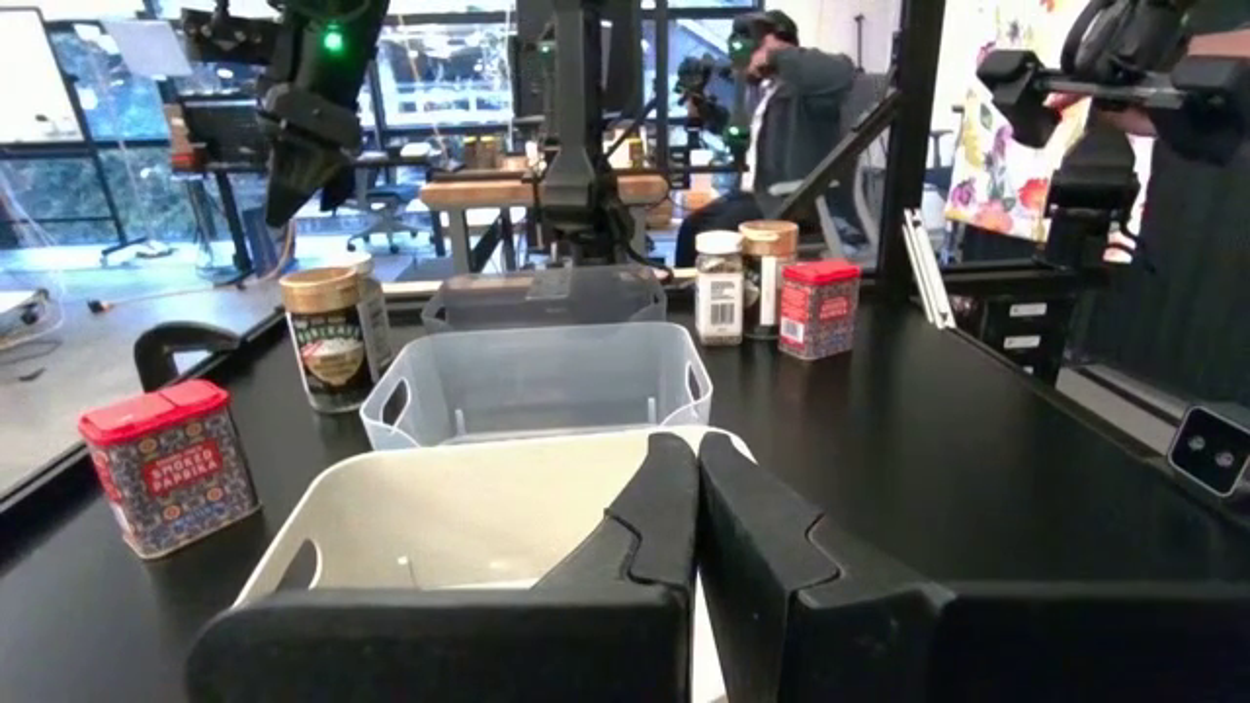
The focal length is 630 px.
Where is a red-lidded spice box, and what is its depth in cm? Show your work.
Pixel: (163, 438)
Edges: (147, 394), (196, 539)
Apparent size = √((196 - 147)² + (539 - 394)²) = 153 px
True size ≈ 9.4 cm
Depth = focal length · true size / apparent size = 630 · 9.4 / 153 = 38.7 cm
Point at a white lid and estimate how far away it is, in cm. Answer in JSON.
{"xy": [717, 243], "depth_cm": 60.3}
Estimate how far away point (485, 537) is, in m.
0.313
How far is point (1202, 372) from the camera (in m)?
2.095
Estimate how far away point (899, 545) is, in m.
0.378
